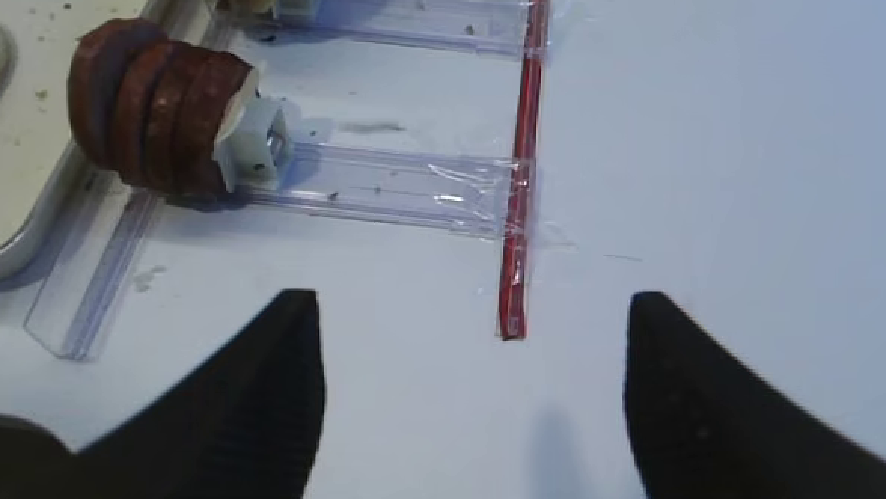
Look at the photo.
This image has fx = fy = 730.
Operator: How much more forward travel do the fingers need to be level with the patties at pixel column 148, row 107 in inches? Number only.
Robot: 7.0
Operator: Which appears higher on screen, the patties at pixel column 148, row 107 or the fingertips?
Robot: the patties at pixel column 148, row 107
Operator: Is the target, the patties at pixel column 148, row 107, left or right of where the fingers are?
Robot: left
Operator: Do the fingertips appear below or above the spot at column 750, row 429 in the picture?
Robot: above
